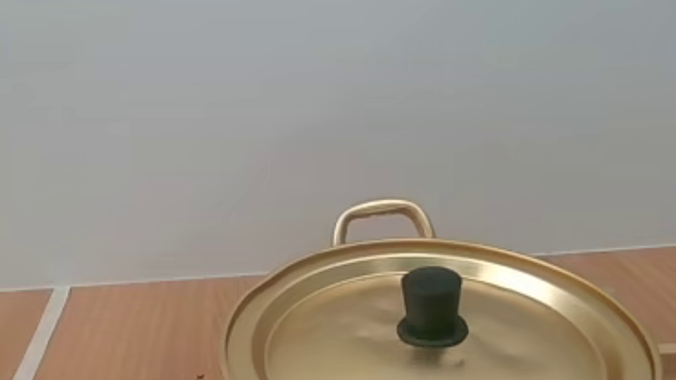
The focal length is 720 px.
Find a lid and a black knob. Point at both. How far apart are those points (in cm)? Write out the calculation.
Lid: pixel (397, 362), depth ≈ 27.3 cm
Black knob: pixel (434, 324), depth ≈ 27.7 cm
Gap in the image plane ≈ 2.1 cm
Depth gap = 27.7 - 27.3 = 0.4 cm
Straight-line distance = sqrt(gap in the image plane^2 + depth gap^2) = sqrt(2.1^2 + 0.4^2) = 2.1 cm
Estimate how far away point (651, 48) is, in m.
0.438
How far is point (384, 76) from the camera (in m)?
0.445
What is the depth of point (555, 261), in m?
0.490
